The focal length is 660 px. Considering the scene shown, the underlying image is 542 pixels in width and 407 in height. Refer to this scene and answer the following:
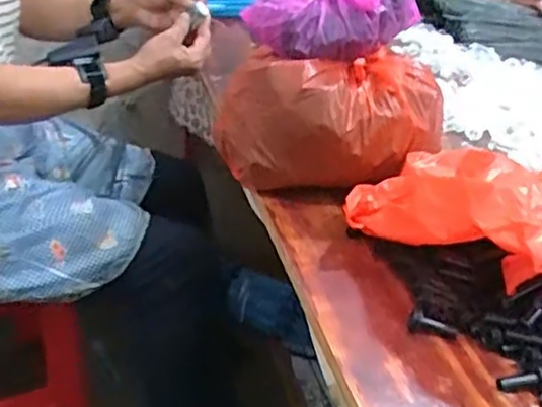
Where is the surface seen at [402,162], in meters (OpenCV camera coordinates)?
(0.140, -0.043, 0.697)

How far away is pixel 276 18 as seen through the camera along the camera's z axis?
2.208 ft

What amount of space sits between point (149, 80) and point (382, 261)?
462 mm

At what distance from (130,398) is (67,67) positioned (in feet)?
2.568

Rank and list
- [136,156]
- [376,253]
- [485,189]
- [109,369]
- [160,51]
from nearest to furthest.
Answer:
1. [485,189]
2. [376,253]
3. [160,51]
4. [136,156]
5. [109,369]

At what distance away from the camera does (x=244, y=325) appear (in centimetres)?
153.8

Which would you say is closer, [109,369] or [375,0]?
[375,0]

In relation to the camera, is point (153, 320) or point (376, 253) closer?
point (376, 253)

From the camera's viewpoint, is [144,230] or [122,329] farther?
[122,329]

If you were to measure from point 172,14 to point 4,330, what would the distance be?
0.690 meters

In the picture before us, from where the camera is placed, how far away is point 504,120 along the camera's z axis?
964 mm

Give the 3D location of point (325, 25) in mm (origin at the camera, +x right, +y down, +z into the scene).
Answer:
(57, -186, 681)

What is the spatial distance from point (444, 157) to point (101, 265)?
1.715 ft

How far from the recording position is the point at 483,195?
518 mm

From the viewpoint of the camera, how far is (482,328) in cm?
54.3

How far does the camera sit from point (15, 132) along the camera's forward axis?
0.995 meters

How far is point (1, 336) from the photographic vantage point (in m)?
1.274

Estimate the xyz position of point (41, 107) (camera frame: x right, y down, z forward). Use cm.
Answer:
(-29.7, -12.5, 85.5)

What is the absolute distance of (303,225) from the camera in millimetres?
664

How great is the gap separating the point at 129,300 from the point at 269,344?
332mm

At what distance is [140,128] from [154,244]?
1.725ft

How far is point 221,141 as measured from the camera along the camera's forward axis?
0.726 m

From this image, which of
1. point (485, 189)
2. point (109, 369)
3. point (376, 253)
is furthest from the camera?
point (109, 369)
